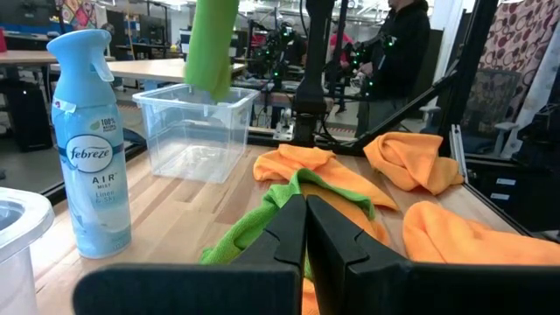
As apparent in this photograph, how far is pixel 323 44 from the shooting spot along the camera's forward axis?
26.24 inches

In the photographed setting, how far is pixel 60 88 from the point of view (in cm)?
26.3

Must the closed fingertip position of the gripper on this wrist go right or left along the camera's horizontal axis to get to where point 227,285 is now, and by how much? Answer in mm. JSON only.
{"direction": "left", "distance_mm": 17}

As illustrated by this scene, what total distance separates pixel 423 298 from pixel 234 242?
304 mm

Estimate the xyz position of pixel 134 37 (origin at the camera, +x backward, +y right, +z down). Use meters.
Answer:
(-4.538, -2.388, -1.987)

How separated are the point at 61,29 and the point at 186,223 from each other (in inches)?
179.69

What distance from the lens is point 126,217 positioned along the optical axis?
33.6 centimetres

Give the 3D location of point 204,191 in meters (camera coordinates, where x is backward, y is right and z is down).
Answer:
(-0.500, -0.137, 0.055)

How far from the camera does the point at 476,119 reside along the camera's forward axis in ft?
9.370

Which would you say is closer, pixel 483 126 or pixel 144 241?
pixel 144 241

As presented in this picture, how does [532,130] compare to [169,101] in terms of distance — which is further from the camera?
[532,130]

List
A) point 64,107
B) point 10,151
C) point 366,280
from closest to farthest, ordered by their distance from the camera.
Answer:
1. point 366,280
2. point 64,107
3. point 10,151

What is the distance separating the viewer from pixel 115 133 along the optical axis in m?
0.292

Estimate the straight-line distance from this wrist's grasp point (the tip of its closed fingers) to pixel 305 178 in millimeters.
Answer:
239

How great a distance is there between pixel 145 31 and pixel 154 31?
0.139m

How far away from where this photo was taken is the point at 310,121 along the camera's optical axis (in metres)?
0.734

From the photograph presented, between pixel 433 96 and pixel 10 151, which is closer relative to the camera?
pixel 433 96

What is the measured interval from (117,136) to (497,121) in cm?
332.6

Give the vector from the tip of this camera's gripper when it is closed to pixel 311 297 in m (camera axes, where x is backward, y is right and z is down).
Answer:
(-0.170, 0.019, 0.117)

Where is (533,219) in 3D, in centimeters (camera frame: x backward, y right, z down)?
(-78.3, 70.2, 16.5)

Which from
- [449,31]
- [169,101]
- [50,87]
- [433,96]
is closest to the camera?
[169,101]

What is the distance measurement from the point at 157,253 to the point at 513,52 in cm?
333.3

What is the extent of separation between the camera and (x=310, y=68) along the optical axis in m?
0.685

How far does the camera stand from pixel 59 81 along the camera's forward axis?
0.866ft

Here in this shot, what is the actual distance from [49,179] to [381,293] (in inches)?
116.28

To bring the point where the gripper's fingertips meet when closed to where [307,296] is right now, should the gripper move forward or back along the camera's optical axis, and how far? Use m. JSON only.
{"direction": "forward", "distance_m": 0.171}

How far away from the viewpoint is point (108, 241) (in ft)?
1.058
